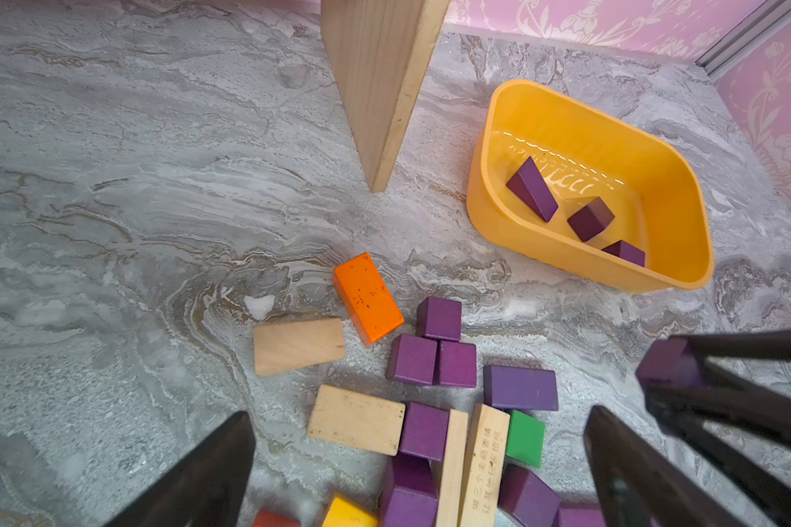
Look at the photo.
- What lateral direction should the gripper take to retreat from the yellow bin at (x=593, y=155)?
- Left.
- gripper too close to the orange block at (x=376, y=316). which way should it move sideways, left or right?
- Right.
- Say right or left: which way should the purple brick at (x=526, y=182) move to be centred horizontally in this photo?
- Left.
- Compared to the yellow bin at (x=593, y=155), is the purple bar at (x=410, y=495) more to the left or to the right in this photo?
- Left.
